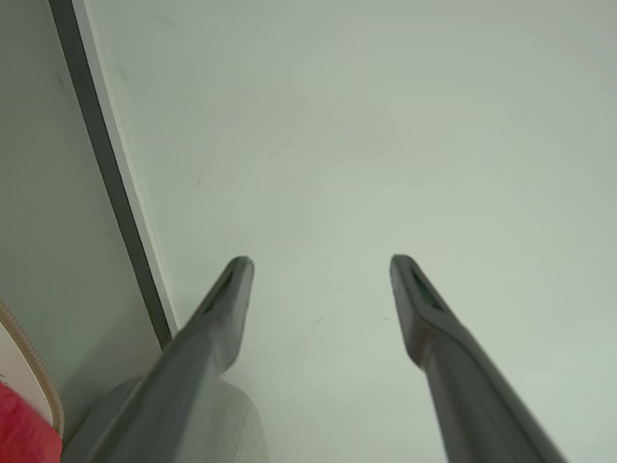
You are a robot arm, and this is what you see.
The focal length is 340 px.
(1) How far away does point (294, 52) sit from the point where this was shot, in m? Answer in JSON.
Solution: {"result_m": 0.558}
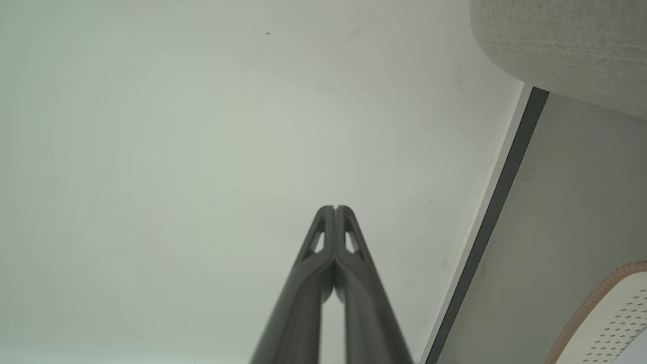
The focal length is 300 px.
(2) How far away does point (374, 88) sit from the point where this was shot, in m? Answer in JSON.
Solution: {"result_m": 0.599}
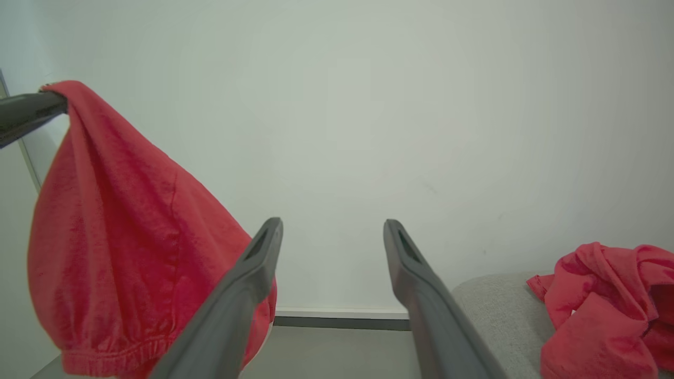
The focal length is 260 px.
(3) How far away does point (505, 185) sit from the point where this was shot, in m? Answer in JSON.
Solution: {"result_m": 0.585}
